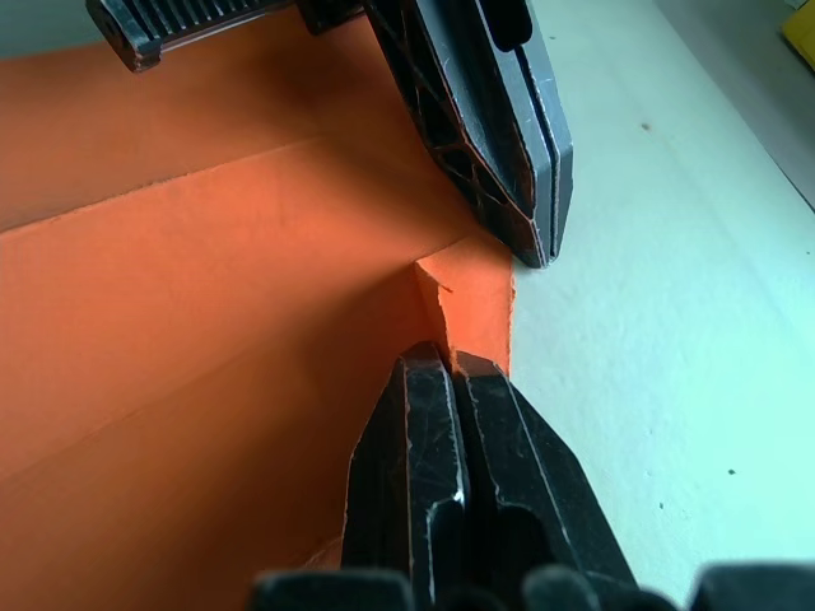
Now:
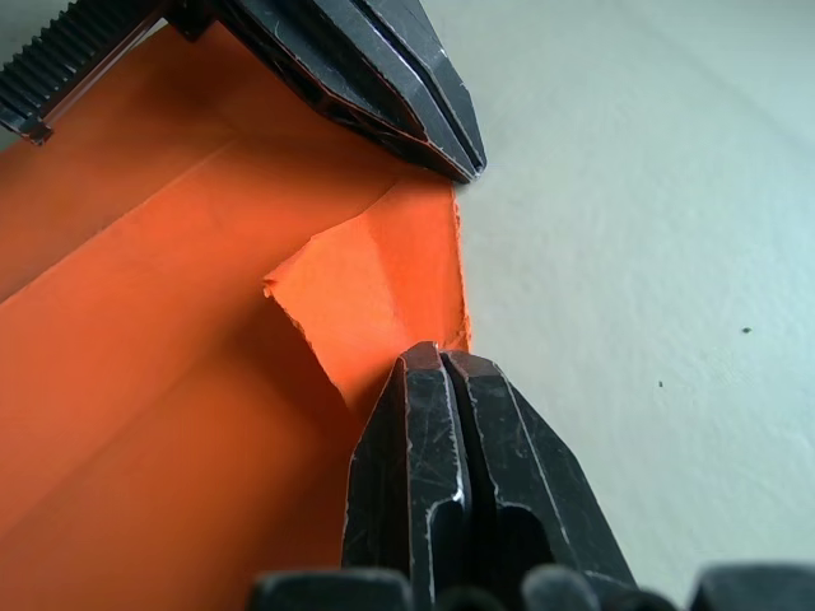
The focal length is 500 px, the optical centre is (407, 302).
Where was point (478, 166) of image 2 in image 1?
[551, 255]
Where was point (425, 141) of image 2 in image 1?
[529, 219]
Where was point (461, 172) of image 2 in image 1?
[539, 257]
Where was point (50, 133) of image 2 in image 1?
[156, 63]
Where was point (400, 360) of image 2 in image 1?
on the gripper
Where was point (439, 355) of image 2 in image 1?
on the gripper
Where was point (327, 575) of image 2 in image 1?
on the gripper
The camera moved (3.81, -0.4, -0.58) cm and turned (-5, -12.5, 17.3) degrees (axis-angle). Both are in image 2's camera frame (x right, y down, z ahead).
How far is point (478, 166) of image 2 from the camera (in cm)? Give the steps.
Same point in image 1: (551, 255)
Lens distortion: small
With the camera's turn undone = (551, 255) rotated by (5, 12.5, -17.3) degrees = (650, 142)
Disparity in x = 650 - 478 = 172 px
Pixels from centre = 650 - 407 = 243 px
Depth = (focal length * move right - pixels from centre * move ahead) / disparity = (500 * 3.81 - 243 * (-0.58)) / 172 = (1905 - (-140.94)) / 172 = 2045.94 / 172 = 11.9 cm
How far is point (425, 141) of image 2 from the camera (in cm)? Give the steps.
Same point in image 1: (529, 219)
Lens distortion: small
With the camera's turn undone = (529, 219) rotated by (5, 12.5, -17.3) degrees = (614, 112)
Disparity in x = 614 - 425 = 189 px
Pixels from centre = 614 - 407 = 207 px
Depth = (focal length * move right - pixels from centre * move ahead) / disparity = (500 * 3.81 - 207 * (-0.58)) / 189 = (1905 - (-120.06)) / 189 = 2025.06 / 189 = 10.7 cm
